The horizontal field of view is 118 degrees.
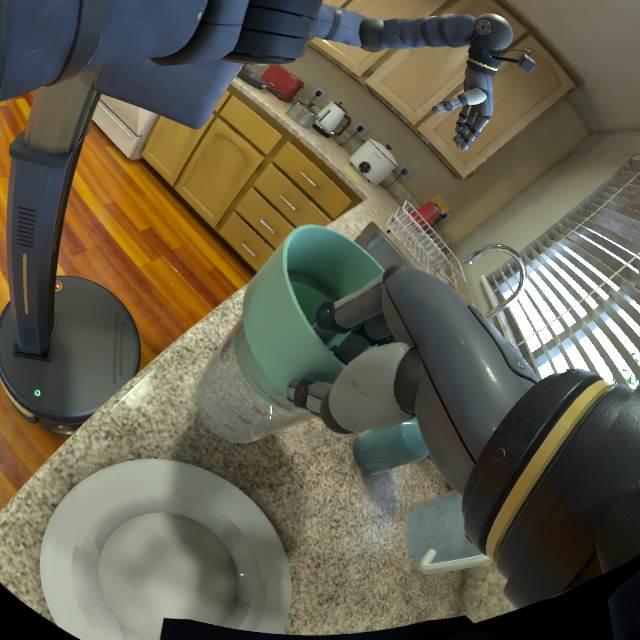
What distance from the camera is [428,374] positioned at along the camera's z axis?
87 mm

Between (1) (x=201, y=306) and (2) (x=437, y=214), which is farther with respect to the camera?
(2) (x=437, y=214)

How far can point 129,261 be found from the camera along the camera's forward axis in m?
1.368

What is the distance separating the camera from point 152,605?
0.147 meters

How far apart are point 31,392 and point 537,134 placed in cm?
279.7

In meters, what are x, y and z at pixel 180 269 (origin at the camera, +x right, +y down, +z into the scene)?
(-0.775, -0.280, 1.590)

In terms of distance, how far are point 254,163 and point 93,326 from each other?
47.46 inches

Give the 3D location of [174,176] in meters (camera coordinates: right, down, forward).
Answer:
(-0.952, -0.939, 1.728)

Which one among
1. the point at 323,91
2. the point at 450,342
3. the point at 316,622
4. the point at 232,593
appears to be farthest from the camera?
the point at 323,91

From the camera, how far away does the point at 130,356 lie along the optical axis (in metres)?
0.889

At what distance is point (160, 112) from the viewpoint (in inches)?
11.82

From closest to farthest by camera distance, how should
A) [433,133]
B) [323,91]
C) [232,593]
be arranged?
1. [232,593]
2. [433,133]
3. [323,91]

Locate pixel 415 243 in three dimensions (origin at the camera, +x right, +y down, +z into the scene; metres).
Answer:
(0.463, -0.371, 1.427)

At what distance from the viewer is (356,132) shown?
182.3cm

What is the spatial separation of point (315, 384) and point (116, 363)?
3.108 feet

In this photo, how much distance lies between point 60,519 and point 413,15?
222.0cm

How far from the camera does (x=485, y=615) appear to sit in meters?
0.288

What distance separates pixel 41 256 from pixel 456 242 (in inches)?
87.30

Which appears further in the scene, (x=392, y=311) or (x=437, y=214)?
(x=437, y=214)

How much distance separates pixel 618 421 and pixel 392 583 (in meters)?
0.437

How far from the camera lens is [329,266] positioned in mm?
283

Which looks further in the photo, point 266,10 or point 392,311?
point 266,10

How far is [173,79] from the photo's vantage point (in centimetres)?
25.4
